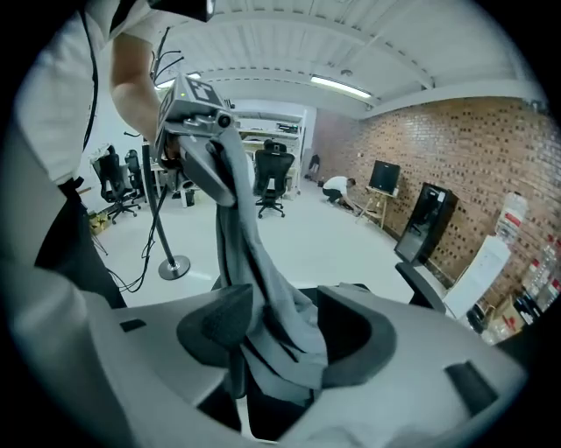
The camera is separated from point (x=387, y=264) by 1.31 m.
The camera is separated from point (x=215, y=250) by 1.23 m.
The camera is separated from point (x=340, y=184) by 2.83 m.
